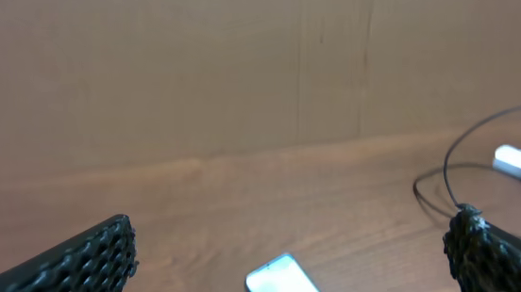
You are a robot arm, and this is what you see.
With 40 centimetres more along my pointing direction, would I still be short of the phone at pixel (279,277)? No.
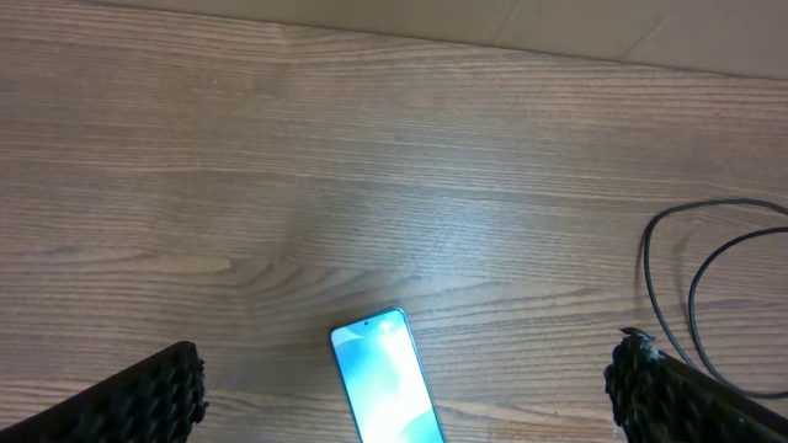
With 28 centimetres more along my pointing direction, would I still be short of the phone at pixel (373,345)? No.
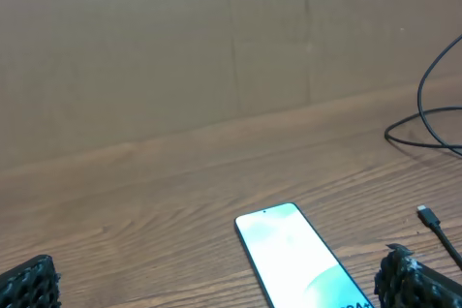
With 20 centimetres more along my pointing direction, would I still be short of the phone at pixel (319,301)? No.
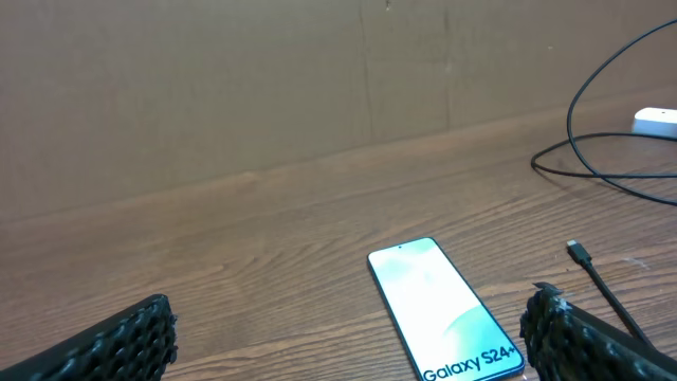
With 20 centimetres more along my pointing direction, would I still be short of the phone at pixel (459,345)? No.
